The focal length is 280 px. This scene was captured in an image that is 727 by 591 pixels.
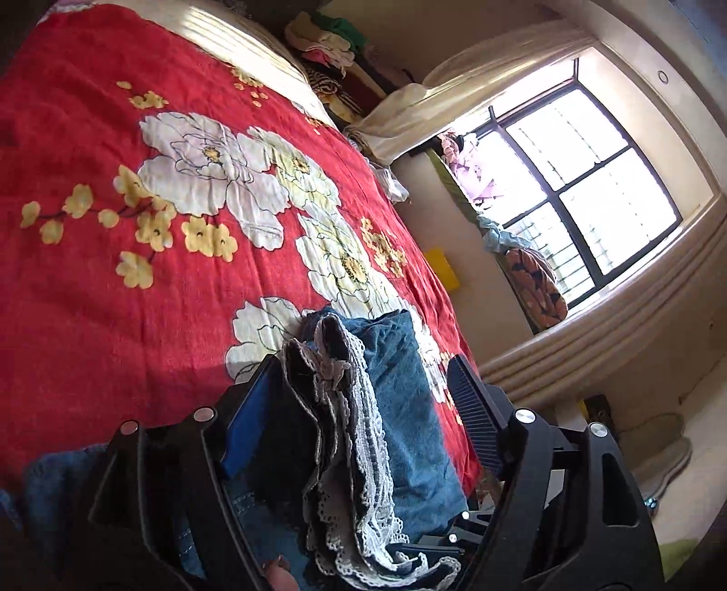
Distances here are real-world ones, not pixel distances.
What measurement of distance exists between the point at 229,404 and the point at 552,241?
2557 millimetres

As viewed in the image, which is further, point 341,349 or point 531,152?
point 531,152

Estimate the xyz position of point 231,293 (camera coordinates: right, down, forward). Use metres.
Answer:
(-0.080, 0.002, 0.159)

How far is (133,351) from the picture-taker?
92mm

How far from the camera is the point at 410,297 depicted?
41.6 cm

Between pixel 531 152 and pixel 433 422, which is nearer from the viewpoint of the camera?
pixel 433 422

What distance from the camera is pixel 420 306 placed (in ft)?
1.400

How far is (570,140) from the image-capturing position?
5.914ft

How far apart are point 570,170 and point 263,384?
2809 mm

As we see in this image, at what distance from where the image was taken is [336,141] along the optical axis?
1.838 feet

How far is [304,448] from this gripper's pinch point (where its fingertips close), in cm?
4.9

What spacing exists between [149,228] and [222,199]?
0.234 feet

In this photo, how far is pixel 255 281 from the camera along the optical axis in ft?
0.595

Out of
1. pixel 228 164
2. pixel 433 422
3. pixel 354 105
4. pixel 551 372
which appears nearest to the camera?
pixel 228 164

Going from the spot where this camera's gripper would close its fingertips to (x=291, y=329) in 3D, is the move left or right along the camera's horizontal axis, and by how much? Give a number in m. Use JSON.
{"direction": "left", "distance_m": 0.049}

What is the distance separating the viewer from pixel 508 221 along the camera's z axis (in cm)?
214.8

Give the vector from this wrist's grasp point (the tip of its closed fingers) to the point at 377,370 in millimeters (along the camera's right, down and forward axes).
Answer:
(11, 24, 69)

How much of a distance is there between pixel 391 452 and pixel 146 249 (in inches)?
7.86

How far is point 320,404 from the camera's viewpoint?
0.367 ft

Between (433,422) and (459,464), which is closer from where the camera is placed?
(433,422)

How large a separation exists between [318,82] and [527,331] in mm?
1850

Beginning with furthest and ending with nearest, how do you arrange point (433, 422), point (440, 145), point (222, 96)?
point (440, 145)
point (222, 96)
point (433, 422)

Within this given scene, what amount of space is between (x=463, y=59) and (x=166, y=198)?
2253 mm

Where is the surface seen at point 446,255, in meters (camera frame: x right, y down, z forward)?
(0.535, -0.223, 1.713)

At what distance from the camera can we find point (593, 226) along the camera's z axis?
1.750 m

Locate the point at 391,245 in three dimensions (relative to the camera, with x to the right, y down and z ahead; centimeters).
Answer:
(4.7, -7.2, 44.7)

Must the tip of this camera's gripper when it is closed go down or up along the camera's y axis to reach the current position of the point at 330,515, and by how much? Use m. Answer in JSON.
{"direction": "down", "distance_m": 0.059}
